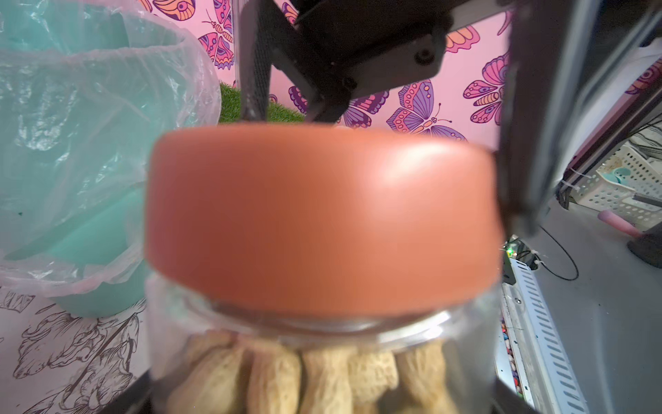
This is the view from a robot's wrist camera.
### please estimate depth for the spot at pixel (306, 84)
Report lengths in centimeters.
11.8 cm

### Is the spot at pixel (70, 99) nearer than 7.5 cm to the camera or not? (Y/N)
N

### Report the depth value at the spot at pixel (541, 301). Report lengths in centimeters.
40.4 cm

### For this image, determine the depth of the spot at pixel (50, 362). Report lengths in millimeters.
239 mm

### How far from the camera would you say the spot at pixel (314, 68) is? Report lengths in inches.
4.7 in

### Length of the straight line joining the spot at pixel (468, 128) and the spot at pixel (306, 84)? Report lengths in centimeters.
71.2 cm

